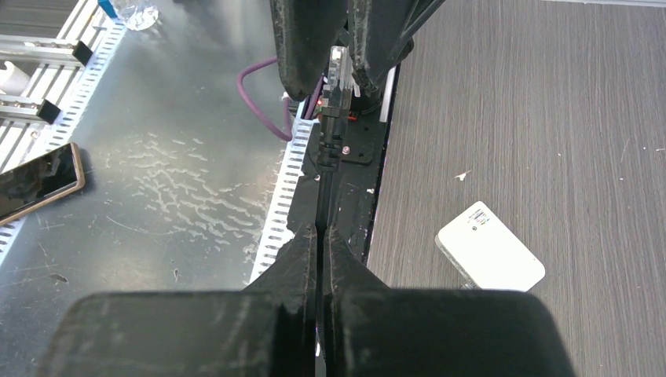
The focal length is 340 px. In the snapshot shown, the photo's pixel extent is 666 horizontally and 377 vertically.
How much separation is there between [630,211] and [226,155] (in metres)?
0.506

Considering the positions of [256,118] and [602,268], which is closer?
[602,268]

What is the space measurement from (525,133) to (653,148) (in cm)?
15.1

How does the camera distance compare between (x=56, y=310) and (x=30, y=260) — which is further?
(x=30, y=260)

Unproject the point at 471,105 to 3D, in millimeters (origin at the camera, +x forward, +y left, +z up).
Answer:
(465, -196, 120)

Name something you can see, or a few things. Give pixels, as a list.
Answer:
- black cable [323, 168]

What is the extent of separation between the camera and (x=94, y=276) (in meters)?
0.425

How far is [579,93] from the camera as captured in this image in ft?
1.495

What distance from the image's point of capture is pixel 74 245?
444 millimetres

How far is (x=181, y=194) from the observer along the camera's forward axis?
456mm

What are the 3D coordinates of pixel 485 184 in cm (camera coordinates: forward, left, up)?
(42.2, -19.6, 1.0)

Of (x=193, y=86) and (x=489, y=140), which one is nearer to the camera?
(x=489, y=140)

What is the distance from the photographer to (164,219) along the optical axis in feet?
1.458

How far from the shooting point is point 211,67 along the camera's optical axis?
53.4cm

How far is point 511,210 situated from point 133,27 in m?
0.657

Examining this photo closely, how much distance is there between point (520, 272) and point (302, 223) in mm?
250

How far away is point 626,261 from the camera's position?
37.4cm

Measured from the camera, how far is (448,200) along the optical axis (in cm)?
42.0
